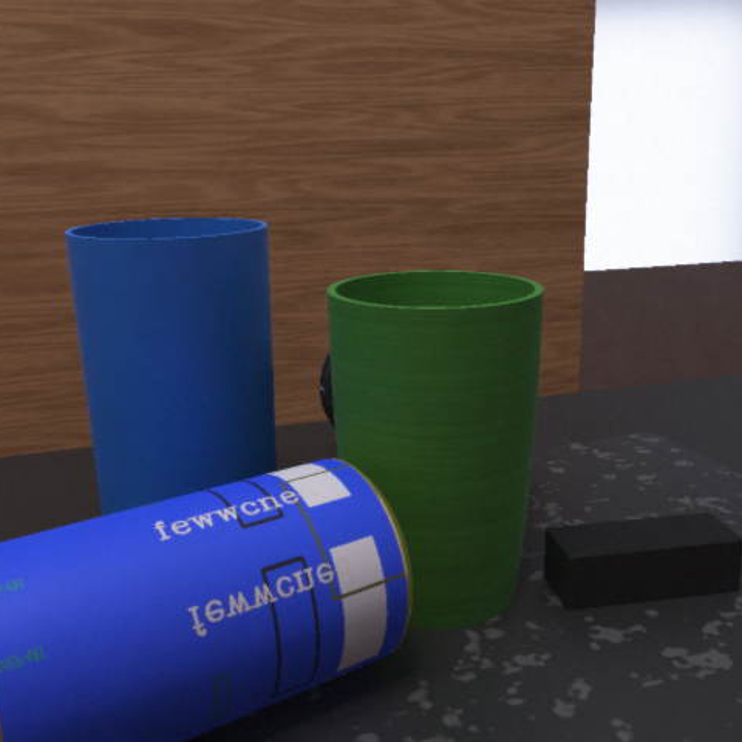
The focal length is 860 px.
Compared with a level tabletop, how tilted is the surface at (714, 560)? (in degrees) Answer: About 90°
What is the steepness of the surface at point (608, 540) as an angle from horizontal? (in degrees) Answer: About 0°
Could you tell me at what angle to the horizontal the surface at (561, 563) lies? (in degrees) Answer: About 90°
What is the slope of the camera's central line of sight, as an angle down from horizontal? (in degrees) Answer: About 16°
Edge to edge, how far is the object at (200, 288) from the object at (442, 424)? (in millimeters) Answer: About 35 mm
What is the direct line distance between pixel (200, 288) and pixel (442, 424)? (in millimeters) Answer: About 102 mm
